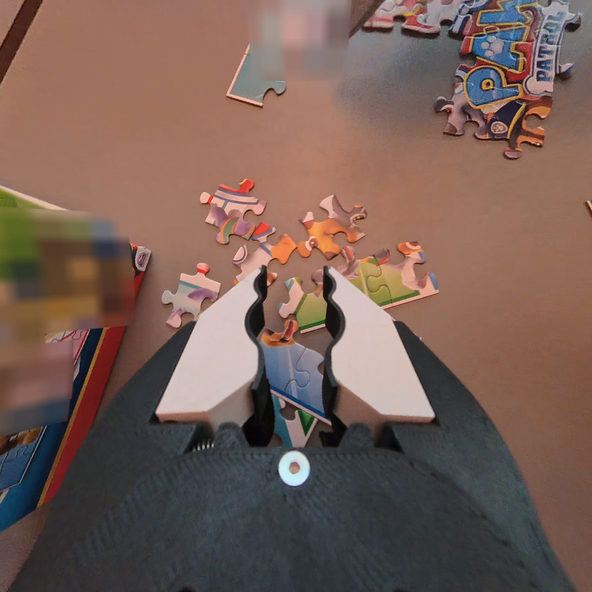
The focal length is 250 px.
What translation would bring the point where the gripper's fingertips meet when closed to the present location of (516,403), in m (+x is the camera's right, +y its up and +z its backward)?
(0.141, -0.084, -0.007)

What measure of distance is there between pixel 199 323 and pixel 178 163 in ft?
0.555

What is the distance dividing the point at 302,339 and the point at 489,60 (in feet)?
0.808

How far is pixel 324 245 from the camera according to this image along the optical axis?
0.181 m

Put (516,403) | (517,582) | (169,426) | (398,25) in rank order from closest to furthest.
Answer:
(517,582), (169,426), (516,403), (398,25)

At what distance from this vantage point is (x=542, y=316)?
16.2 centimetres

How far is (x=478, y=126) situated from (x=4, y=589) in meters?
0.475

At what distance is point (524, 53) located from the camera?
0.591 ft

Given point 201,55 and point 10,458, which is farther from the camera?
point 201,55

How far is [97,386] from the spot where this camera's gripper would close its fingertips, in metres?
0.165

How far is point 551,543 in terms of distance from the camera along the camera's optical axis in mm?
149

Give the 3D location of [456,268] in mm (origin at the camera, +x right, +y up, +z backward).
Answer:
(110, 19, -171)

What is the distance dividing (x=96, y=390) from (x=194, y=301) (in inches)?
3.64

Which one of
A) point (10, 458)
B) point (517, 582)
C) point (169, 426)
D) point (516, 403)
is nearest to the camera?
point (517, 582)

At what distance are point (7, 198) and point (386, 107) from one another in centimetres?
27.1

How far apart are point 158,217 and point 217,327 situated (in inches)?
6.01

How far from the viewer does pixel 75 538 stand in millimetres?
44

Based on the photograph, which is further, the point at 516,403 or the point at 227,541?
the point at 516,403

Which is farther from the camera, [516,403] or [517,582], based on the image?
[516,403]

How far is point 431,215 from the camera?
176mm

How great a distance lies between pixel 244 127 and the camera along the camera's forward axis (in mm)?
197

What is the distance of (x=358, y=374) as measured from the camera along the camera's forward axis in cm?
7.3

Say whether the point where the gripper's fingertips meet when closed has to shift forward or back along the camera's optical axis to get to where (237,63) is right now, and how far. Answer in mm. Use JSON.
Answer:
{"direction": "forward", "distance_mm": 52}

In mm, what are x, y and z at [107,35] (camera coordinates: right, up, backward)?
(-166, 229, -218)

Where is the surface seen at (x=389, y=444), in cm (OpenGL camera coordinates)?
(2.3, -3.6, -6.1)

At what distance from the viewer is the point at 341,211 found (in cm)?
18.3

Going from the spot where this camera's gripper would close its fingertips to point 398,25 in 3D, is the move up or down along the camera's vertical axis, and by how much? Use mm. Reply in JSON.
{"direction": "up", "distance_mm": 195}
